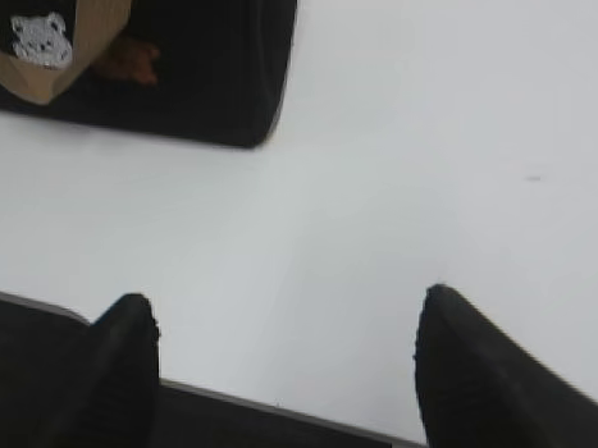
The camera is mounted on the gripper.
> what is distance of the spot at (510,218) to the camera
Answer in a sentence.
The spot at (510,218) has a depth from the camera of 384 millimetres.
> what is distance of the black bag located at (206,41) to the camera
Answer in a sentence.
The black bag located at (206,41) has a depth from the camera of 334 millimetres.
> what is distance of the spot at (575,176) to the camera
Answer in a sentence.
The spot at (575,176) has a depth from the camera of 400 millimetres.
